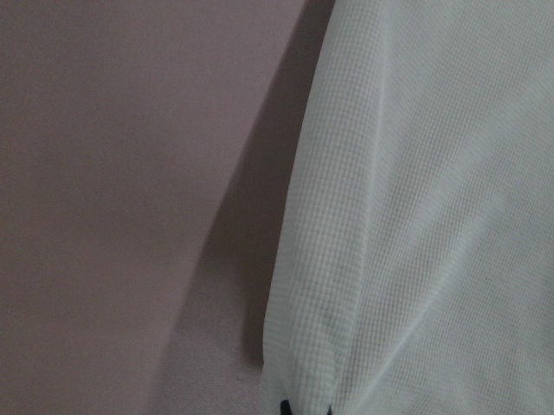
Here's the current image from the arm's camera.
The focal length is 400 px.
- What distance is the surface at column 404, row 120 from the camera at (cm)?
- Around 19.4 cm.
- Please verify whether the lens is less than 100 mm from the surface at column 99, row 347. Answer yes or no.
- No
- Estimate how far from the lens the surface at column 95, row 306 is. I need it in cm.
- About 17.0 cm.
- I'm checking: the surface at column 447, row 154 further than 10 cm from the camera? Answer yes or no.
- Yes
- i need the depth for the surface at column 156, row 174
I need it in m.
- Somewhere near 0.175 m.
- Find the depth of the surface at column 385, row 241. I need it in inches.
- The surface at column 385, row 241 sits about 7.2 in away.
